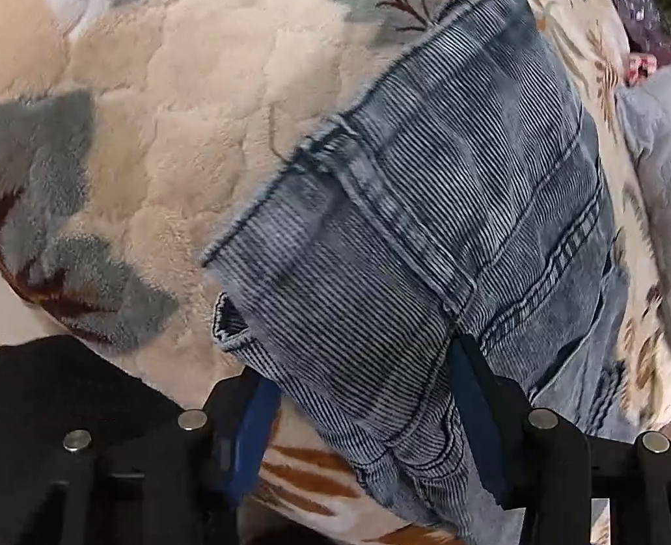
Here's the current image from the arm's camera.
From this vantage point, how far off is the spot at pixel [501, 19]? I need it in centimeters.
Roughly 10.9 centimeters.
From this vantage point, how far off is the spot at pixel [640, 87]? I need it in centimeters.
Roughly 41.1 centimeters.
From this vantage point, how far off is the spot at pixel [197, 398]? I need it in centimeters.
Roughly 12.1 centimeters.
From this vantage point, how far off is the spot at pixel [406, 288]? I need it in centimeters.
Roughly 10.1 centimeters.
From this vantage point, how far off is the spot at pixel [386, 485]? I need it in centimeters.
Roughly 13.4 centimeters.
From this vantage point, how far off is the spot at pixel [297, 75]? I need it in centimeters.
Roughly 11.4 centimeters.
